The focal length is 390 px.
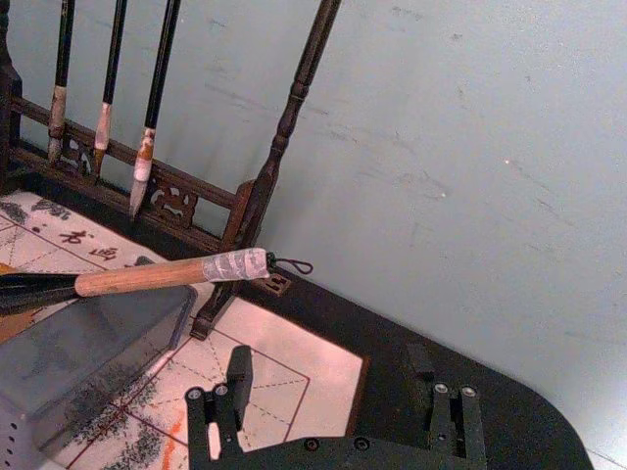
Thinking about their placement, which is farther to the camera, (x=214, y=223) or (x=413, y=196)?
(x=214, y=223)

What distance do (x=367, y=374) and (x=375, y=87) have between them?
10.65 inches

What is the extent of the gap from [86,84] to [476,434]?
516mm

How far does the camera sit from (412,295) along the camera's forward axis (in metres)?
0.435

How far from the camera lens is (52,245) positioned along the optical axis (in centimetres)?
35.2

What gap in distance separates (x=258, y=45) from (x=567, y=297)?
0.406m

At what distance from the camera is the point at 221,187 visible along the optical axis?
45.4 cm

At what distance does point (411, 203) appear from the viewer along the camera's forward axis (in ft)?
1.309

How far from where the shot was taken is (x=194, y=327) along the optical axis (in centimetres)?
31.5

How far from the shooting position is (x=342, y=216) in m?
0.424

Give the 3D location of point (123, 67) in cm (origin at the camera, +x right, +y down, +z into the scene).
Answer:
(-21.1, -19.0, 43.2)

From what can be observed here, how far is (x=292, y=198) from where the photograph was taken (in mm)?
433

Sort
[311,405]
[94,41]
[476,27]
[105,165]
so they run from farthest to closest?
1. [105,165]
2. [94,41]
3. [476,27]
4. [311,405]

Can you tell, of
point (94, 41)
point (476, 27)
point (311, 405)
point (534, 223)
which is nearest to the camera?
point (311, 405)

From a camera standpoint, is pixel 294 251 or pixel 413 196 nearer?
pixel 413 196

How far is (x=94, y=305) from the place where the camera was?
23.0 centimetres

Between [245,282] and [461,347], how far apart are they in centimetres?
25.7

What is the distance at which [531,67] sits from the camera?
1.079 feet

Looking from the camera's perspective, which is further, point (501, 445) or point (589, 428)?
point (589, 428)

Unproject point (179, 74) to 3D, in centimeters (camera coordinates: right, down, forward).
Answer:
(-14.3, -17.5, 41.8)

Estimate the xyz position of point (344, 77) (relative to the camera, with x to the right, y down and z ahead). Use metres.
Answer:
(0.032, -0.153, 0.372)

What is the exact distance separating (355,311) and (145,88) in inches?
13.64

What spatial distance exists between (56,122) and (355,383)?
1.102 feet
